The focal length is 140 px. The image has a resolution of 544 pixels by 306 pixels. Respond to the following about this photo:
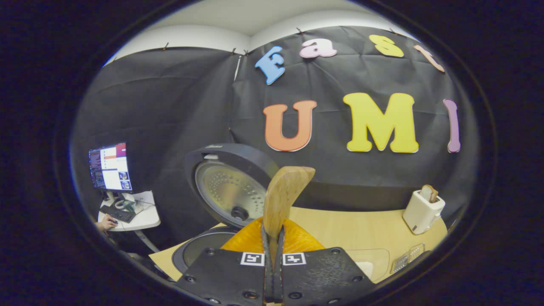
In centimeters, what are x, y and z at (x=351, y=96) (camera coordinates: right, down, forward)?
(39.5, -38.1, 51.3)

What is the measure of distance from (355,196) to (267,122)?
692 mm

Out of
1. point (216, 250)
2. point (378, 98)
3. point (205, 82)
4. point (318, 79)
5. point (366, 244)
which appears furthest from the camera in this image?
point (205, 82)

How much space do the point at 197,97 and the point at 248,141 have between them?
532 mm

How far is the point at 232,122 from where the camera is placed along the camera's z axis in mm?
932

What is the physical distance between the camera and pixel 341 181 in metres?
0.614

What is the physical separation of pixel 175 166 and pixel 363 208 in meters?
1.187

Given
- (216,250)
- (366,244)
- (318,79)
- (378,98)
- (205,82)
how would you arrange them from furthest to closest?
1. (205,82)
2. (318,79)
3. (378,98)
4. (366,244)
5. (216,250)

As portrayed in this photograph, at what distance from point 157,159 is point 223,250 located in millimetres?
1076

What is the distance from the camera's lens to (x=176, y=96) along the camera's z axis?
2.368 ft

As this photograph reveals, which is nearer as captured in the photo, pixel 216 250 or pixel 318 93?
pixel 216 250

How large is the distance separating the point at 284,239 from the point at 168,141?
1.032m

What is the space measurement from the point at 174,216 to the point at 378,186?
4.496ft

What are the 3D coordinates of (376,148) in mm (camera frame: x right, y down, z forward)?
(480, -88, 491)

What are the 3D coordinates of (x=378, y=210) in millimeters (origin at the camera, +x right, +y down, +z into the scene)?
(546, 255, 513)

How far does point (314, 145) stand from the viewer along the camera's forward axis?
26.84 inches

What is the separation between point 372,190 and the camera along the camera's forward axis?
1.708 feet

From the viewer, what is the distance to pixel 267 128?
0.834 meters

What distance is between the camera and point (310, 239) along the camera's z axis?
3.65 inches

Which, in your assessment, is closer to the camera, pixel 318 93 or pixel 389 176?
pixel 389 176

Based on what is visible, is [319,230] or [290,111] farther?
[290,111]

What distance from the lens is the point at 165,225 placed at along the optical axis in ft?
2.639

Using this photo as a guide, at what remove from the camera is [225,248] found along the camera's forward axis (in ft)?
0.257
